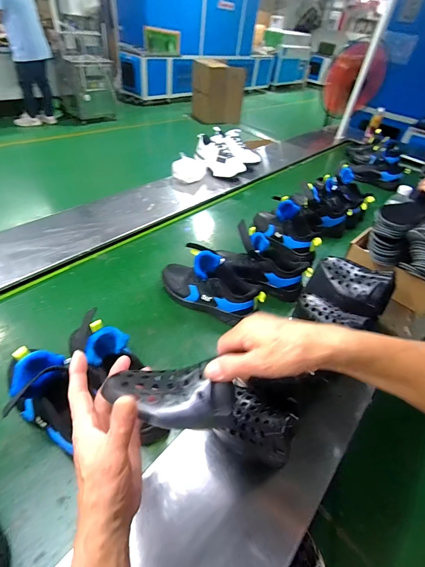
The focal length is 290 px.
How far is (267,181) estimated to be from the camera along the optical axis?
1.454m

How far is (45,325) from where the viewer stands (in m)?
0.675

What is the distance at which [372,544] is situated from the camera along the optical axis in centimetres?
104.1

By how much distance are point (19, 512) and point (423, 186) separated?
1717mm

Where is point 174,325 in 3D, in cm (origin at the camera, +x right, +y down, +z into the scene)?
(-9.5, 10.6, 73.3)

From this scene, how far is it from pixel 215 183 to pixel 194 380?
1.180 meters

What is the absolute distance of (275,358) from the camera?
290mm

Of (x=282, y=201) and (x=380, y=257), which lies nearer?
(x=380, y=257)

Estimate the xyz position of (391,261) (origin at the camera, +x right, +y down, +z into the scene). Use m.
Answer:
(0.497, -0.060, 0.808)

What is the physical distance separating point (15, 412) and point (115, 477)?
0.387m

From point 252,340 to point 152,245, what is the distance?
73.1cm

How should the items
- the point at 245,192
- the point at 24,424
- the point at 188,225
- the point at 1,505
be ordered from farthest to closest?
the point at 245,192 > the point at 188,225 > the point at 24,424 > the point at 1,505

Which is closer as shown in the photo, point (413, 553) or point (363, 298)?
point (363, 298)

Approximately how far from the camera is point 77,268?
0.837 m

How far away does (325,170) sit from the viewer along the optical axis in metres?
2.188

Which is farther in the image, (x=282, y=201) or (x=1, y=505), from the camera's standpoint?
(x=282, y=201)

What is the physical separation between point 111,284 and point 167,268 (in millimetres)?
164

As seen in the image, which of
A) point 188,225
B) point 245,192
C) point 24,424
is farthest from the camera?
point 245,192

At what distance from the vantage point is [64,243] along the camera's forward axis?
866mm

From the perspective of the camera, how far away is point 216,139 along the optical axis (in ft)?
4.503

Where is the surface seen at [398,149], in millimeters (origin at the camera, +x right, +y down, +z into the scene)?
(1218, -879, 1911)

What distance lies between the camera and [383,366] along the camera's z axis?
0.948 ft

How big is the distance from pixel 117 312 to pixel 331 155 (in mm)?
2023
